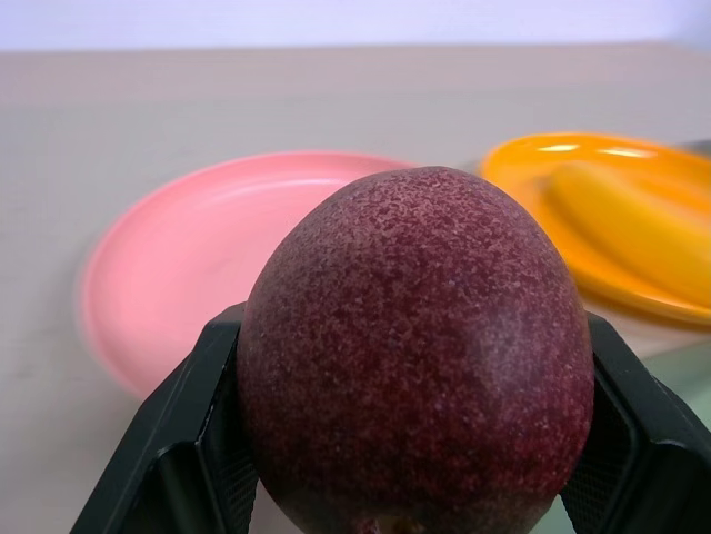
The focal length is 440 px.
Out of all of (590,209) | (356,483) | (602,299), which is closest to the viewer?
(356,483)

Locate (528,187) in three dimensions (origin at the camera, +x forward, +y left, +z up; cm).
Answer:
(27.7, -10.9, 5.2)

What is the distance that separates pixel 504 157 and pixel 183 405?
0.28 m

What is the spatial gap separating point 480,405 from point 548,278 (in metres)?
0.02

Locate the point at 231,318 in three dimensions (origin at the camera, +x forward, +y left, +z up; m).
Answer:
(0.082, 0.023, -0.009)

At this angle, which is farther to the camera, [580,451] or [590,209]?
[590,209]

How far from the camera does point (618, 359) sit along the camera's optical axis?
2.69 inches

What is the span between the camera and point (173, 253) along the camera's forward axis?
0.22 m

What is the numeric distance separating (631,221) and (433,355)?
0.719ft

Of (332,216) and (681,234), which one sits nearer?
(332,216)

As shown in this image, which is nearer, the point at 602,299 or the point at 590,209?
the point at 602,299

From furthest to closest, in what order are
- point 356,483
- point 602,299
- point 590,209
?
point 590,209
point 602,299
point 356,483

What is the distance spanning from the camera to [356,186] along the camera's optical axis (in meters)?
0.07

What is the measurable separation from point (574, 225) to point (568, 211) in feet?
0.04

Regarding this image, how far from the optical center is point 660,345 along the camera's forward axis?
0.19 m

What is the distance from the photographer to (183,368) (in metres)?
0.07

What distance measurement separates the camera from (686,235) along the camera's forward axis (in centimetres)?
21.2

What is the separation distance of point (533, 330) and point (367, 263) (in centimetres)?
2.4

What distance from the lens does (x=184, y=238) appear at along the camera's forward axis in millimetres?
229

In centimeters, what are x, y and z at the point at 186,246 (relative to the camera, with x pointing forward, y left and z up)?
(22.4, 8.7, 1.2)

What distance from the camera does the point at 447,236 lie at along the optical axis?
0.06m

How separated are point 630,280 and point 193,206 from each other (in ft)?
0.76

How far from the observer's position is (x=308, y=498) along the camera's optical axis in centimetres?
6.0
